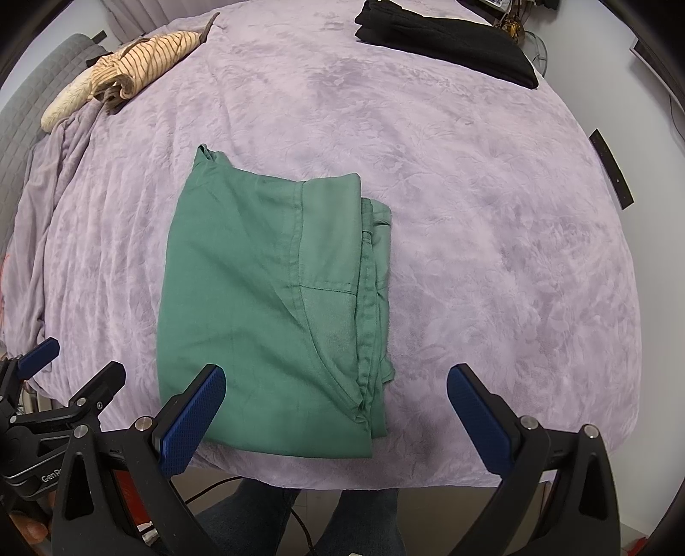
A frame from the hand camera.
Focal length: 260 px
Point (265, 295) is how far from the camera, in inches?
9.6 in.
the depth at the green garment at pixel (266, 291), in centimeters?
24.4 cm.
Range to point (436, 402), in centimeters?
24.3 cm.
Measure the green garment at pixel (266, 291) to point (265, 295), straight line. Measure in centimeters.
0.4 cm.
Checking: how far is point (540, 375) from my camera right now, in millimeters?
230 mm.
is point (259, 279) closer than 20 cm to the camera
No.
